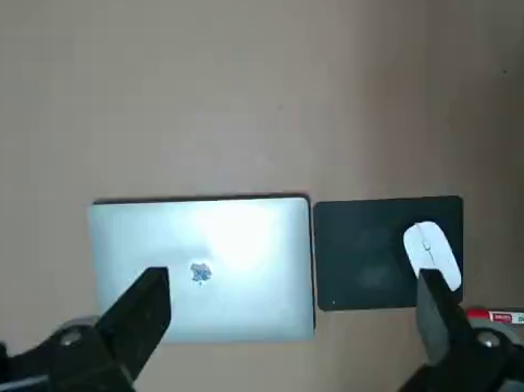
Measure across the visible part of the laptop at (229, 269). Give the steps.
Physical size: about 30.5 cm
Opposite edges: (96, 274), (311, 267)
Size in pixels = sqrt((311 - 96)^2 + (274 - 267)^2) = 215 px
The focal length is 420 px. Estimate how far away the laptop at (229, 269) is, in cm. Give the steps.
Distance from the camera = focal length * physical size / size in pixels = 420 * 30.5 / 215 = 59.6 cm
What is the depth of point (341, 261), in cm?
59.5
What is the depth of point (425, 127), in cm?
57.1
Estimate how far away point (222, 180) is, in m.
0.582
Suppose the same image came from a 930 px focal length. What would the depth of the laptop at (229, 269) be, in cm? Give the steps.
Distance from the camera = focal length * physical size / size in pixels = 930 * 30.5 / 215 = 131.9 cm
